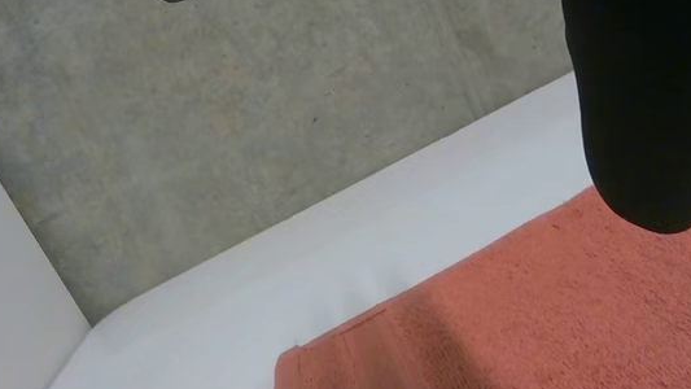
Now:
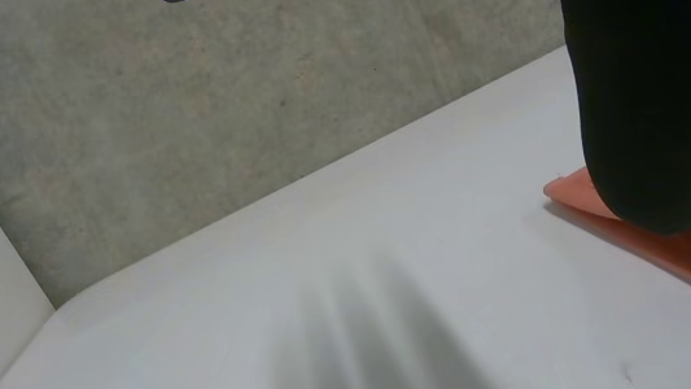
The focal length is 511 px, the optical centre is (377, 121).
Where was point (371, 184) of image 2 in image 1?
[407, 202]
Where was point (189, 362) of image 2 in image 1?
[233, 387]
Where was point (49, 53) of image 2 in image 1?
[87, 73]
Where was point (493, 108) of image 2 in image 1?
[529, 123]
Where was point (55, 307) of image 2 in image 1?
[91, 325]
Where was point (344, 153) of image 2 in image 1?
[376, 169]
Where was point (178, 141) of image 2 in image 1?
[211, 159]
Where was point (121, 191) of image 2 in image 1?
[155, 208]
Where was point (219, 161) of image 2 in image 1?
[252, 178]
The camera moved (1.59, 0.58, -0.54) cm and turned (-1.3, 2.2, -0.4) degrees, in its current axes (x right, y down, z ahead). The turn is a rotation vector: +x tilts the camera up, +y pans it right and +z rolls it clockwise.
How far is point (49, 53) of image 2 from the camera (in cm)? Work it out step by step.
Same point in image 1: (87, 73)
Lens distortion: small
Corrected for the turn = (87, 73) rotated by (1.3, -2.2, 0.4) degrees = (60, 58)
Shift in x = 60 − 49 = 11 px
Pixels from centre = 60 − 377 = -317 px
Depth = (focal length × move right − pixels from centre × move ahead) ÷ shift = (511 × 1.59 − (-317) × (-0.54)) ÷ 11 = (812.49 − 171.18) ÷ 11 = 641.31 ÷ 11 = 58.3 cm
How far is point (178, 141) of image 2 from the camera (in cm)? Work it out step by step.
Same point in image 1: (211, 159)
Lens distortion: small
Corrected for the turn = (211, 159) rotated by (1.3, -2.2, 0.4) degrees = (189, 147)
Shift in x = 189 − 178 = 11 px
Pixels from centre = 189 − 377 = -188 px
Depth = (focal length × move right − pixels from centre × move ahead) ÷ shift = (511 × 1.59 − (-188) × (-0.54)) ÷ 11 = (812.49 − 101.52) ÷ 11 = 710.97 ÷ 11 = 64.6 cm
